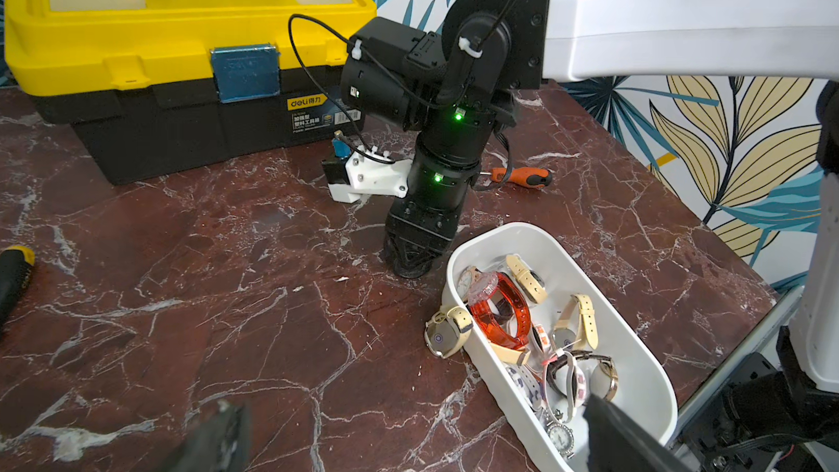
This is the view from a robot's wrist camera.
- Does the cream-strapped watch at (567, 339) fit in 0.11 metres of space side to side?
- yes
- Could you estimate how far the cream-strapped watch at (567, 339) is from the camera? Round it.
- 0.41 metres
